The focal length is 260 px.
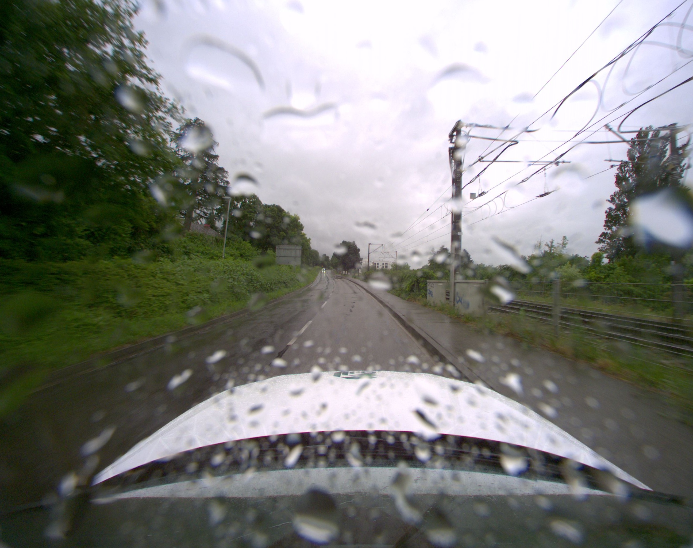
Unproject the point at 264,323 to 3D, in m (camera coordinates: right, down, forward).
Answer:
(-2.78, 1.61, 8.27)

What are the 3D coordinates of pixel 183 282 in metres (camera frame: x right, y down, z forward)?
(-5.92, 0.35, 9.13)

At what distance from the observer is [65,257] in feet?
35.4

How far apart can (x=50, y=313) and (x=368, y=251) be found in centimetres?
4451

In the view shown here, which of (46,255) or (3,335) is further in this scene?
(46,255)

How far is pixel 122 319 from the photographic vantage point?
6.30m

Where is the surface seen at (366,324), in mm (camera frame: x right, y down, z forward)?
(479, 1582, 8034)

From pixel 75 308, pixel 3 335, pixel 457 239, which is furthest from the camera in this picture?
pixel 457 239

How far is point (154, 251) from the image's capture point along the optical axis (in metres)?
15.8

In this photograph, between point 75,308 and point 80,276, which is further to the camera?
point 80,276

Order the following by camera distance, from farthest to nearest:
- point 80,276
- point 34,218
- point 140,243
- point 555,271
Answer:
point 555,271 > point 140,243 > point 80,276 > point 34,218

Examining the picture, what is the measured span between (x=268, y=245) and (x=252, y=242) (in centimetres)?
855

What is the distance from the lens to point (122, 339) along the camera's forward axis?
5.34 metres

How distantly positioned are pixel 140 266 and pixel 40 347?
5696 mm

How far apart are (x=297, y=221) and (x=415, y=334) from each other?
70.2m

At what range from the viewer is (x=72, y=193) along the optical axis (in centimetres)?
559

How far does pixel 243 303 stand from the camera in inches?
440

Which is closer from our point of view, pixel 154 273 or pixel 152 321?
pixel 152 321

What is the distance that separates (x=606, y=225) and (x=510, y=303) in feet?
233

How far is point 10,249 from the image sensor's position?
4.84m

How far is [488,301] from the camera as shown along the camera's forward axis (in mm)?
7359

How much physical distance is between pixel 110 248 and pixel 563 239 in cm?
4385

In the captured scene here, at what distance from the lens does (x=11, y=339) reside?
4.27m
